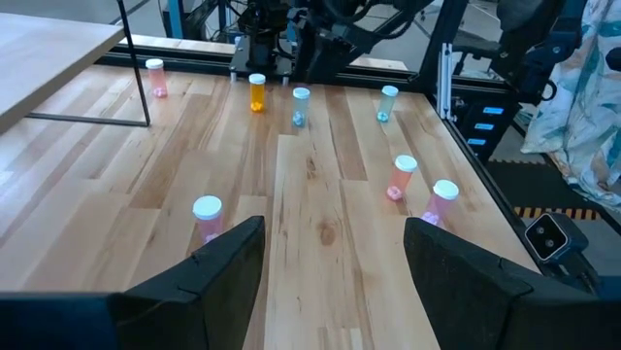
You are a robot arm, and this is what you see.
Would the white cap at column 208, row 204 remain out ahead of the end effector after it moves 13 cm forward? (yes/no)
Yes.
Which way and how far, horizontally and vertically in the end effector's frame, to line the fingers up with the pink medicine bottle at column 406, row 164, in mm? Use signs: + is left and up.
-106, -64
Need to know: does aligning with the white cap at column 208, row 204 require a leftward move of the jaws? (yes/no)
Yes.
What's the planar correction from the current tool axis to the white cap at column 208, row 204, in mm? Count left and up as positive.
113, -75
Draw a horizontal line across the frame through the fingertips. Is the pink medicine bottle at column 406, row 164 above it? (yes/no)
Yes.
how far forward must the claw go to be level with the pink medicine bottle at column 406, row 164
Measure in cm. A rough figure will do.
28
